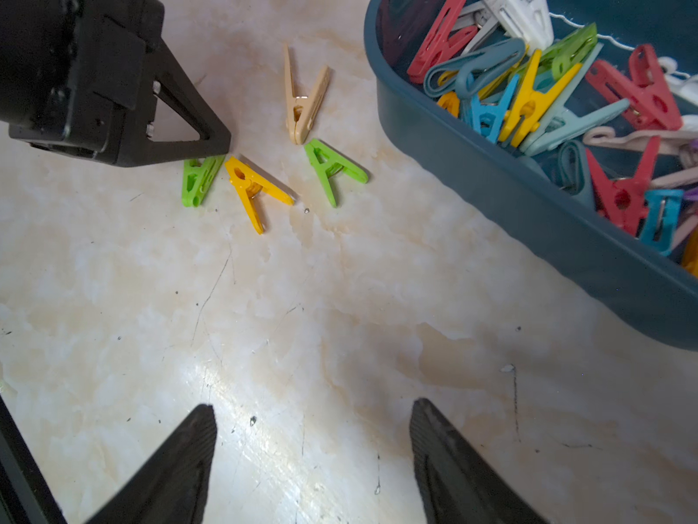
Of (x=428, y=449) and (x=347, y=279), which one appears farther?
(x=347, y=279)

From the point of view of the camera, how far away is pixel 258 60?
229 mm

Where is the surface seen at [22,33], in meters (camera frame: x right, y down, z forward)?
(-0.123, -0.080, 0.094)

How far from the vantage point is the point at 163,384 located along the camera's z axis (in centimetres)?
17.6

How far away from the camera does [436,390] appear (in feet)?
0.563

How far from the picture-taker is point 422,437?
0.314ft

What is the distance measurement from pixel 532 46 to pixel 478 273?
144 mm

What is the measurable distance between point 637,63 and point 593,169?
0.082 m

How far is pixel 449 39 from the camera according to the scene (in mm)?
216

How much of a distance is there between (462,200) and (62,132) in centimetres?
20.6

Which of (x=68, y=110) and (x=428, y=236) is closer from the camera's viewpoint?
(x=68, y=110)

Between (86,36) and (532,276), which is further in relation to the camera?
(532,276)

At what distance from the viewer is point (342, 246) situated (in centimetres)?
19.2

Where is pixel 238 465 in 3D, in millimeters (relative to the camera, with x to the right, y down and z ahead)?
(-64, 109, 165)

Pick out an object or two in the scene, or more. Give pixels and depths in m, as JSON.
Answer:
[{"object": "storage box", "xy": [494, 189], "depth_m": 0.151}]

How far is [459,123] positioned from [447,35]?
109 millimetres

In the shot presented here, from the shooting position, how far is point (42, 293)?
0.633 ft

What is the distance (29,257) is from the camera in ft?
0.655
